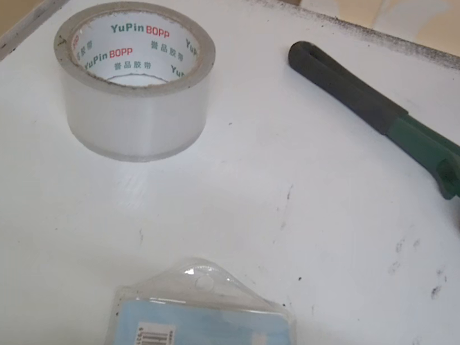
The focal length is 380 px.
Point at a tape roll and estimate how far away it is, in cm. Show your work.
Position in the image: (136, 55)
Opposite edges: (134, 2), (134, 160)
Apparent size = 160 − 2 = 158 px
Real size ≈ 10.4 cm
Distance = focal length × real size / apparent size = 380 × 10.4 / 158 = 25.0 cm
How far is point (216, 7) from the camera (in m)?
0.363
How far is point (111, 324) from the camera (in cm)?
17.9
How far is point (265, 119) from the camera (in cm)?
27.7
